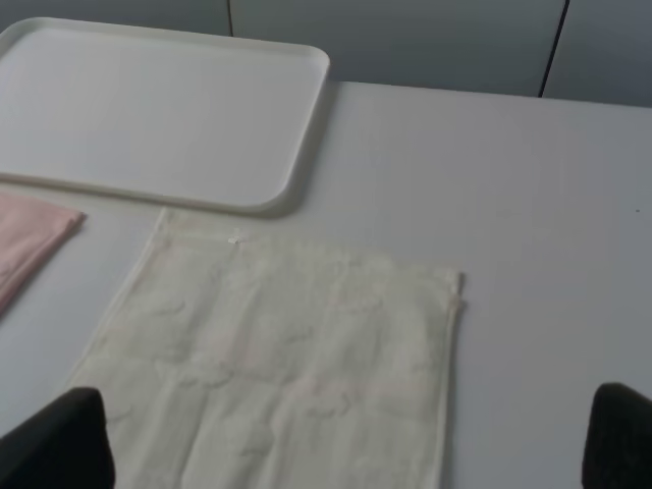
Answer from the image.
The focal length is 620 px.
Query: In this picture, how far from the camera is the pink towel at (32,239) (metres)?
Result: I'd say 0.498 metres.
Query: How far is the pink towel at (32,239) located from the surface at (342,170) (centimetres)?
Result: Roughly 26.4 centimetres.
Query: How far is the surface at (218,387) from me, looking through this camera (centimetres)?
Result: It's 41.3 centimetres away.
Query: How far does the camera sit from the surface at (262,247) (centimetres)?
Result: Depth: 49.8 centimetres.
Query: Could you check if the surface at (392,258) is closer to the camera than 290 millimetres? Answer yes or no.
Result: No.
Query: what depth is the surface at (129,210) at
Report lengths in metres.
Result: Roughly 0.524 metres from the viewpoint.
